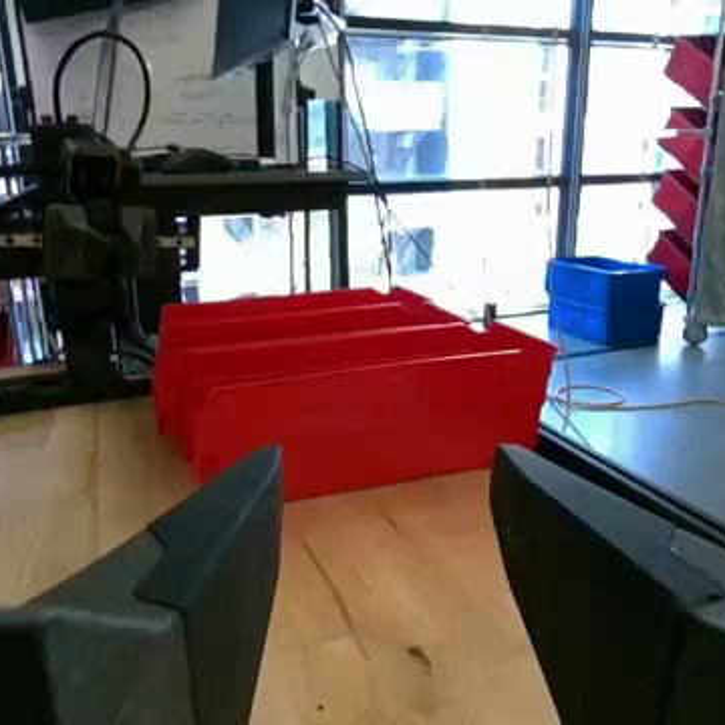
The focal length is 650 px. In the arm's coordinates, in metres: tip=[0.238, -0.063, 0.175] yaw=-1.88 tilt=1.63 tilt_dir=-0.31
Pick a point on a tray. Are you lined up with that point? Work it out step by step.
Tray: at (345, 383)
Where the gripper would land, going straight down: below the image
Error right in the image ≈ -0.002 m
Error up in the image ≈ 0.326 m
Image right, in the arm's axes = (cos(yaw), sin(yaw)) = (cos(-1.88), sin(-1.88)) = (-0.304, -0.953)
Image up, in the arm's axes = (-sin(yaw), cos(yaw)) = (0.953, -0.304)
Move = error right × image right + error up × image up = -0.002 × (-0.304, -0.953) + 0.326 × (0.953, -0.304) = (0.311, -0.097) m
Target = tip + move = (0.238, -0.063) + (0.311, -0.097) = (0.549, -0.160) m
Length of the move = √(0.311² + (-0.097)²) = 0.326 m
Lined up (within 0.02 m)? 0.326 ≥ 0.02, so no
